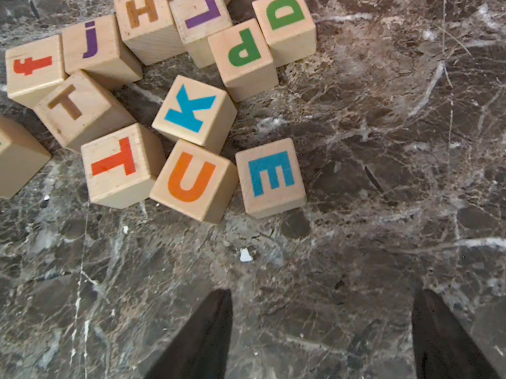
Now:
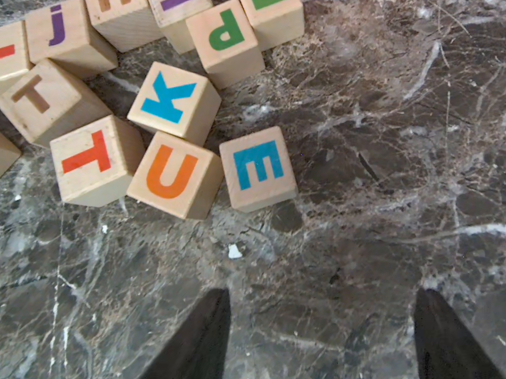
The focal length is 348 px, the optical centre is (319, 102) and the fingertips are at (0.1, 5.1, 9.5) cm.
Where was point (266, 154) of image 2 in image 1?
[278, 164]
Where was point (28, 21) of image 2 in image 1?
[64, 35]
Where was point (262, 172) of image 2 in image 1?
[274, 181]
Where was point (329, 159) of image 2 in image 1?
[336, 170]
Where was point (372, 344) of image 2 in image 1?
[374, 349]
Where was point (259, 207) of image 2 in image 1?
[271, 213]
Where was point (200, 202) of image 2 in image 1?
[216, 207]
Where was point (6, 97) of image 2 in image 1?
[43, 104]
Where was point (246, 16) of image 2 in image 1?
[263, 35]
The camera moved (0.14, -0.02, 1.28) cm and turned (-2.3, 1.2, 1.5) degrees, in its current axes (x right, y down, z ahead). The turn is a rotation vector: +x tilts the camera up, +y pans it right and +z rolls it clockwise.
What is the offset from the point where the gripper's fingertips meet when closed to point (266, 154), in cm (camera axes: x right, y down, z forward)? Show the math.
In image 1: (278, 164)
Lens distortion: small
With the camera's turn undone = (278, 164) rotated by (2.3, -1.2, -1.5) degrees = (272, 151)
Parallax in x = 272 - 266 = 6 px, too small to triangulate
Depth by eye ~ 16.0 cm
Right of the camera ~ -2.4 cm
Down from the camera ~ 2.2 cm
From the fingertips = (right, down, depth) - fingertips = (-2.4, 2.2, 16.0) - (0.1, 5.1, 9.5) = (-2.5, -2.9, 6.5) cm
Would closing now pinch that exact spot? no
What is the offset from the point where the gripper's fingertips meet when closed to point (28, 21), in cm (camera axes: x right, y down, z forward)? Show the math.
In image 1: (64, 35)
Lens distortion: small
With the camera's turn undone = (64, 35) rotated by (2.3, -1.2, -1.5) degrees = (49, 26)
Parallax in x = 49 - 28 = 21 px
Pixels from centre = 49 - 319 = -270 px
Depth = (focal length * move right - pixels from centre * move ahead) / parallax = (348 * 0.14 - (-270) * 1.28) / 21 = (48.72 - (-345.6)) / 21 = 394.32 / 21 = 18.8 cm
Right of the camera ~ -15.8 cm
Down from the camera ~ -4.1 cm
From the fingertips = (right, down, depth) - fingertips = (-15.8, -4.1, 18.8) - (0.1, 5.1, 9.5) = (-15.9, -9.2, 9.3) cm
Would closing now pinch that exact spot? no
